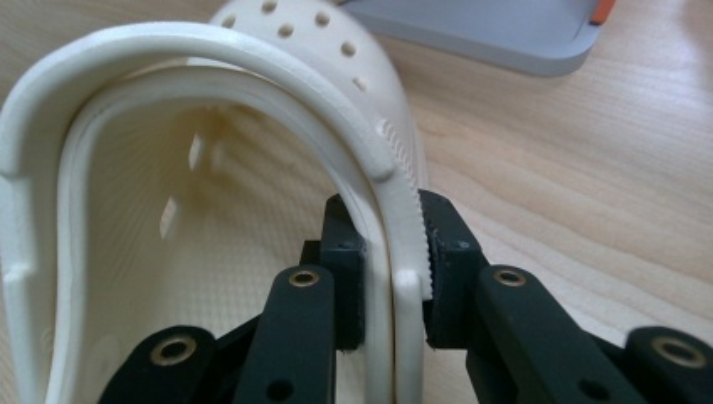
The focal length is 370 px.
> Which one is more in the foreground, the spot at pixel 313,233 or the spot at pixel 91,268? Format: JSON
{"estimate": "spot at pixel 91,268"}
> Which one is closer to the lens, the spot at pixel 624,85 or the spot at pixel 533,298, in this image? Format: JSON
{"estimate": "spot at pixel 533,298"}
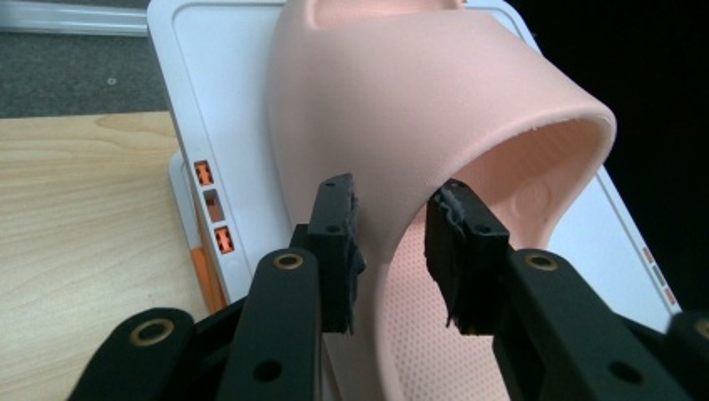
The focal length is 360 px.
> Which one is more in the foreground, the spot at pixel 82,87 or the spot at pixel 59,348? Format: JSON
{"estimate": "spot at pixel 59,348"}
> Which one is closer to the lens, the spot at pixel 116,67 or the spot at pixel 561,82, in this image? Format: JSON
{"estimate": "spot at pixel 561,82"}
